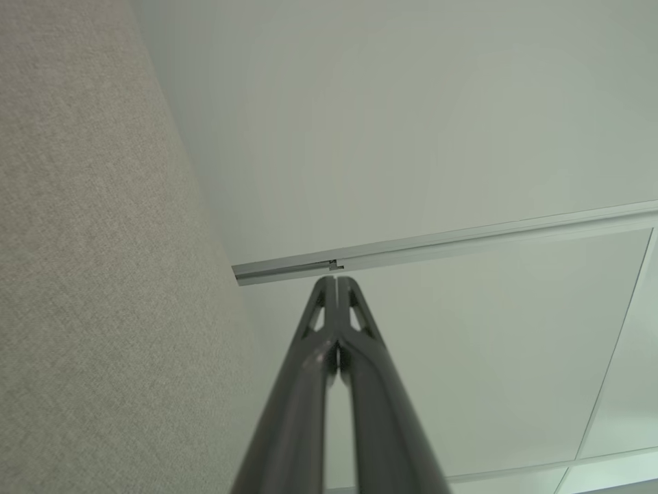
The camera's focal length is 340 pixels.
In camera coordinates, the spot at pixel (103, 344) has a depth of 7.8 inches.
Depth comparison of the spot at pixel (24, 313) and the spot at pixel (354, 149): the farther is the spot at pixel (354, 149).
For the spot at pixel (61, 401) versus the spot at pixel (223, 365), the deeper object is the spot at pixel (223, 365).
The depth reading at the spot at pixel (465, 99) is 23.6 inches.
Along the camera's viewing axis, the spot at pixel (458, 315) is 33.4 inches out.
